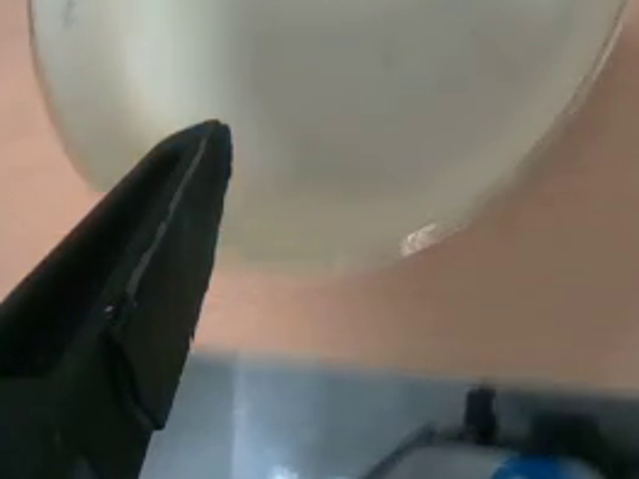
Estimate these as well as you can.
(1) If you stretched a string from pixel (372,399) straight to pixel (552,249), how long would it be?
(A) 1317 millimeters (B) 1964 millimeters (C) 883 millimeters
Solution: (C)
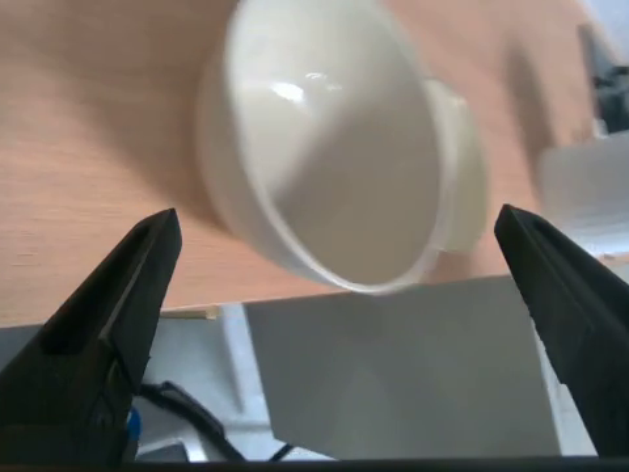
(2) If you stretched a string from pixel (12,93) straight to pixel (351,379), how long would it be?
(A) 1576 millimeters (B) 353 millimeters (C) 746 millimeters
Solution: (C)
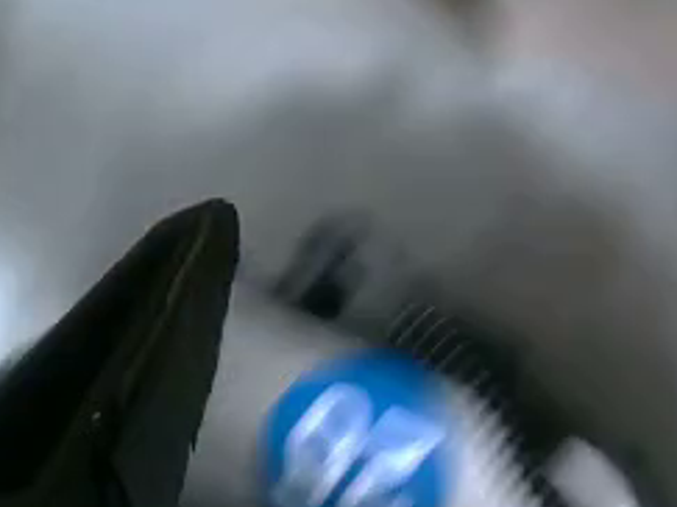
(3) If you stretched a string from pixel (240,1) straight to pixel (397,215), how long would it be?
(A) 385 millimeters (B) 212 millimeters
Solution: (B)
